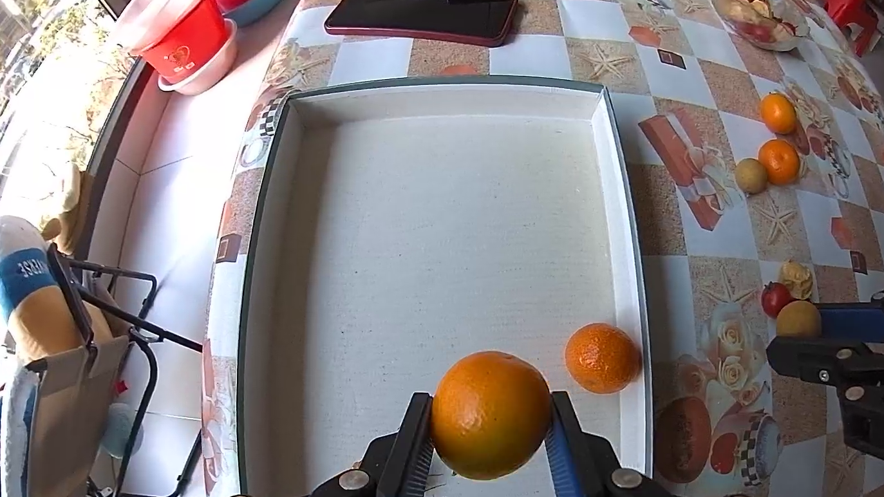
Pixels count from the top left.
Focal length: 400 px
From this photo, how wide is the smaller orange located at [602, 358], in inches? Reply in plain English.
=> The width of the smaller orange located at [602, 358] is 1.3 inches.
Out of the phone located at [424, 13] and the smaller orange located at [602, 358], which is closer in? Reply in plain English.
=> Of the phone located at [424, 13] and the smaller orange located at [602, 358], the shallower in depth is the smaller orange.
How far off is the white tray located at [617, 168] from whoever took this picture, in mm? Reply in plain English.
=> Along the camera's viewing axis, the white tray located at [617, 168] is 212 millimetres out.
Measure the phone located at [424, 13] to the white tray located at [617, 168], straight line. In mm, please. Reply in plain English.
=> Straight-line distance, the phone located at [424, 13] to the white tray located at [617, 168]: 220 millimetres.
